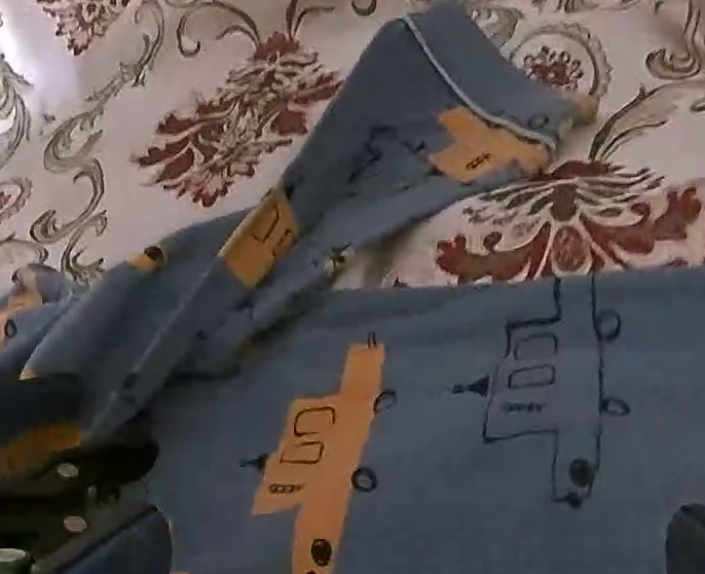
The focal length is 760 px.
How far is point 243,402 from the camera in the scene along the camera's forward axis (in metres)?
0.30

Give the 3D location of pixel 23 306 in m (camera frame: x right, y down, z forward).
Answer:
(-0.179, 0.008, 0.389)

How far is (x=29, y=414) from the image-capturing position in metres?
0.26

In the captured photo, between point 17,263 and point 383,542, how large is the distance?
1.097 feet

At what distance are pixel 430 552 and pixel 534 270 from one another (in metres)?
0.12

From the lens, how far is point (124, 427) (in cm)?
29.6

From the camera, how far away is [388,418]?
0.861 feet

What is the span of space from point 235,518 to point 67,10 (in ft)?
1.80

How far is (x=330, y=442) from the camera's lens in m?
0.27

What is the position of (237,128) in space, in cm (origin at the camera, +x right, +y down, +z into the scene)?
(-7.5, -10.3, 48.7)

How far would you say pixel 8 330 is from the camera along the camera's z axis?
1.176 ft

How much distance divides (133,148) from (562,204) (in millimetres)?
335

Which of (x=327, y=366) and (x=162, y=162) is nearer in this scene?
(x=327, y=366)

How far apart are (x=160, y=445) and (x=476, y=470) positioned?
0.434ft

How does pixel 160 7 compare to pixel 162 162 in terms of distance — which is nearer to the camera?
pixel 162 162

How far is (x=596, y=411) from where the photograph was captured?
0.746ft

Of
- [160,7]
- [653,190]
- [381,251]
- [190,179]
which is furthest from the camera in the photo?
[160,7]

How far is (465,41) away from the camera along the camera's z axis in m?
0.40

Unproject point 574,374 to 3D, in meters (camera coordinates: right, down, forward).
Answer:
(0.072, 0.028, 0.242)

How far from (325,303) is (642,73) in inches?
7.89

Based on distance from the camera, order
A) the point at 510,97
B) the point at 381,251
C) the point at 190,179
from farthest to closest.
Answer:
the point at 190,179 > the point at 510,97 > the point at 381,251

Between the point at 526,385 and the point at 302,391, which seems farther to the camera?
the point at 302,391

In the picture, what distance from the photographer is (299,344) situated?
1.000 ft
